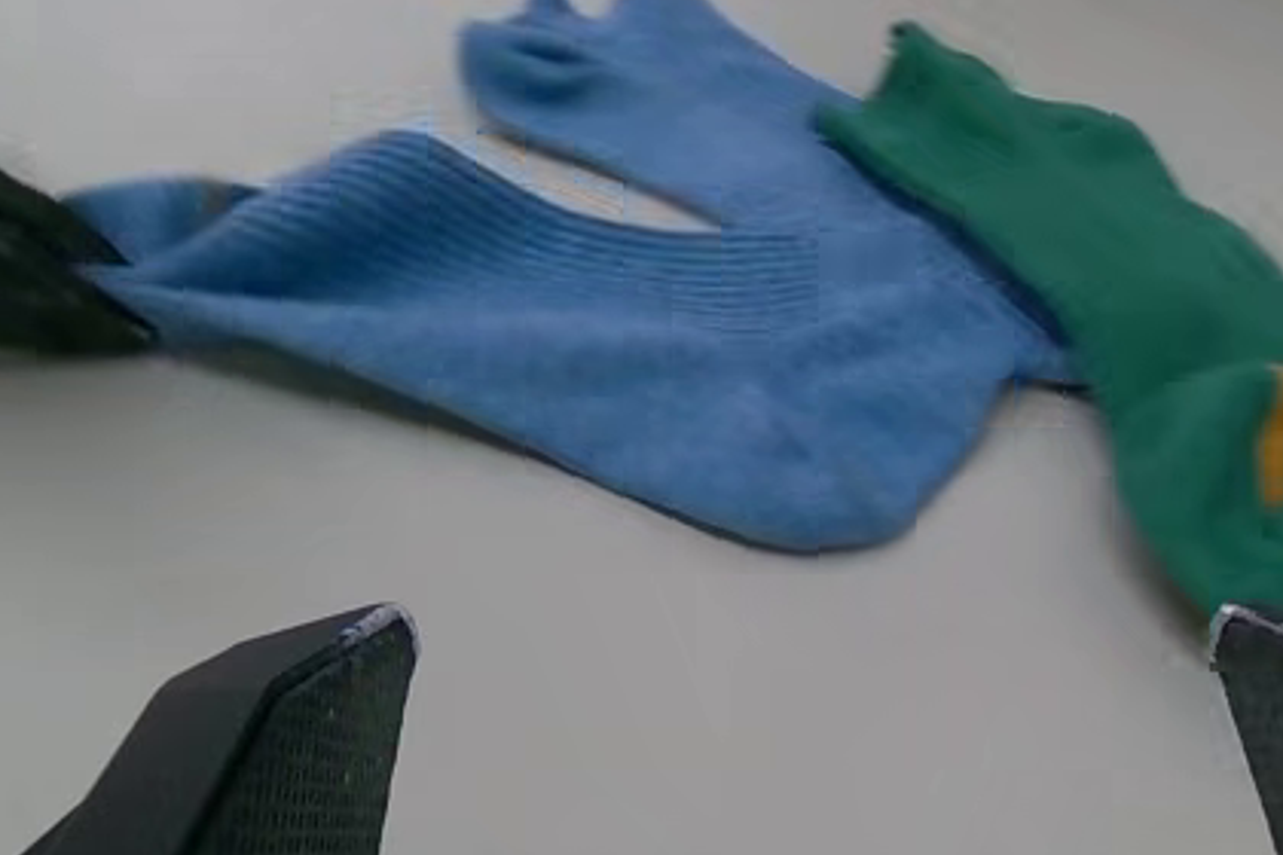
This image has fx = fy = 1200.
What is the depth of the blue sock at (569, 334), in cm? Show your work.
Actual size ≈ 18.0 cm
Opposite edges: (115, 244), (984, 417)
Size in pixels = √((984 − 115)² + (417 − 244)²) = 886 px
Distance = focal length × actual size ÷ size in pixels = 1200 × 18.0 ÷ 886 = 24.4 cm
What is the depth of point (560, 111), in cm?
32.1
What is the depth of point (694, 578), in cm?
21.1
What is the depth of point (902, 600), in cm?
21.2
